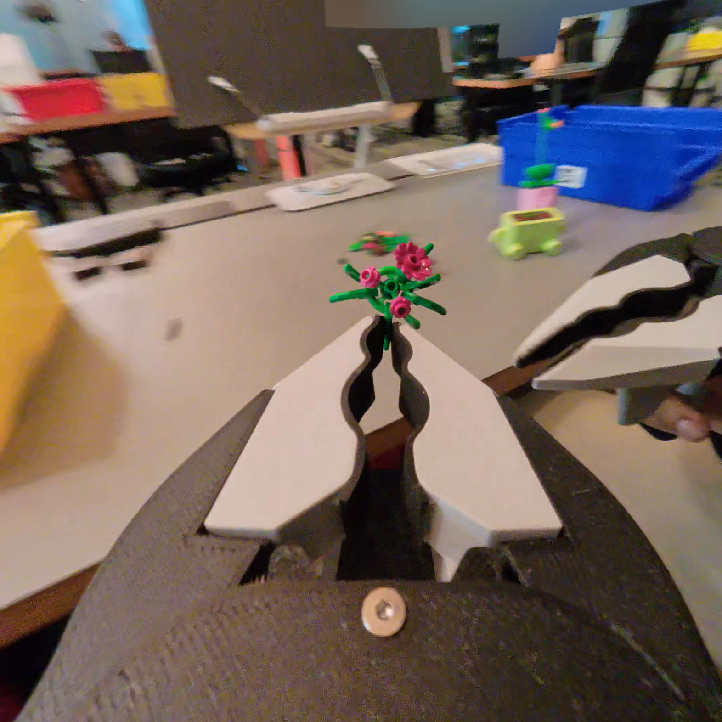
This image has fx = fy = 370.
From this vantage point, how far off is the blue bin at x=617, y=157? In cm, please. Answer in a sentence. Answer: Relative to the camera, the blue bin at x=617, y=157 sits at a depth of 50.1 centimeters.
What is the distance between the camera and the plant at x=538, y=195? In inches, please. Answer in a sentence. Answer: The estimated depth of the plant at x=538, y=195 from the camera is 18.6 inches.
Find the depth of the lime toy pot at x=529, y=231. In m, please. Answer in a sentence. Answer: From the viewpoint of this photo, the lime toy pot at x=529, y=231 is 0.434 meters away.
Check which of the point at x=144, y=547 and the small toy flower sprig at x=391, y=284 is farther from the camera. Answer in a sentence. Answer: Between the point at x=144, y=547 and the small toy flower sprig at x=391, y=284, the object deeper in the scene is the small toy flower sprig at x=391, y=284.
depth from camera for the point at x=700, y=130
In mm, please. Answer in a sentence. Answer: The range from the camera to the point at x=700, y=130 is 542 millimeters.
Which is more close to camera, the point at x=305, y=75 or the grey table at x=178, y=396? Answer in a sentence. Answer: Looking at the point at x=305, y=75 and the grey table at x=178, y=396, the camera sits closer to the grey table at x=178, y=396.
